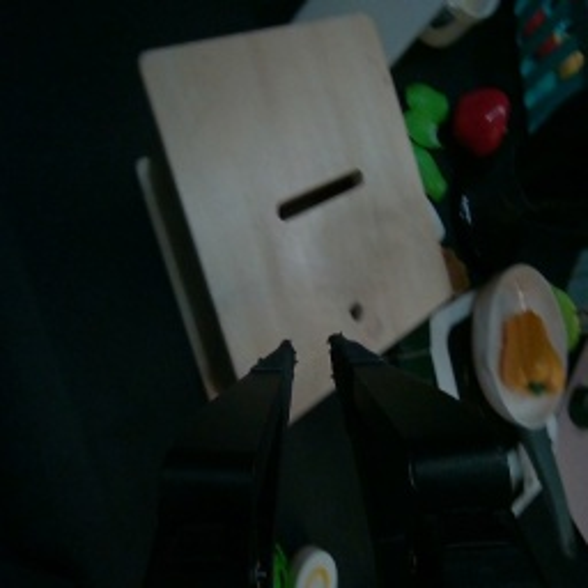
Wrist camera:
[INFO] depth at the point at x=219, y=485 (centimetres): 7.0
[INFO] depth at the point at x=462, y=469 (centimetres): 7.0
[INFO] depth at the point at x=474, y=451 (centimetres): 7.1
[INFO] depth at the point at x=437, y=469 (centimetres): 7.0
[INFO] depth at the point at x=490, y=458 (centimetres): 7.1
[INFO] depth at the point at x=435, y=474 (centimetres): 7.0
